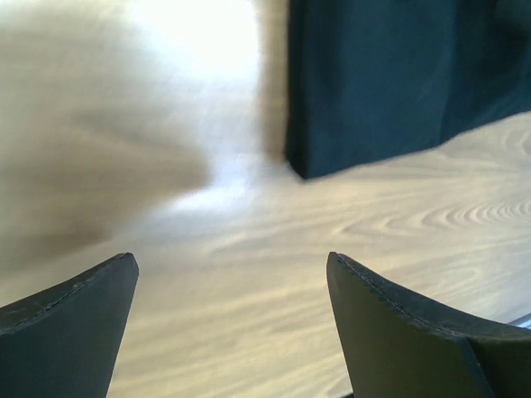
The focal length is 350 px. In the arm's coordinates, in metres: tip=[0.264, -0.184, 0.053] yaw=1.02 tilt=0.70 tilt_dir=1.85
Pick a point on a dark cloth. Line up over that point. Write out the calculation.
Dark cloth: pixel (391, 77)
Going straight down, the gripper lands at: (194, 226)
Gap right in the image ≈ 0.119 m
Gap up in the image ≈ 0.071 m
Image right, in the arm's axes = (cos(yaw), sin(yaw)) = (cos(1.02), sin(1.02)) = (0.523, 0.852)
Image up, in the arm's axes = (-sin(yaw), cos(yaw)) = (-0.852, 0.523)
Move = gap right · image right + gap up · image up = 0.119 · (0.523, 0.852) + 0.071 · (-0.852, 0.523) = (0.002, 0.139) m
Target = tip + move = (0.264, -0.184) + (0.002, 0.139) = (0.266, -0.045) m
Length of the move = √(0.002² + 0.139²) = 0.139 m
Already lined up (within 0.02 m)? 0.139 ≥ 0.02, so no
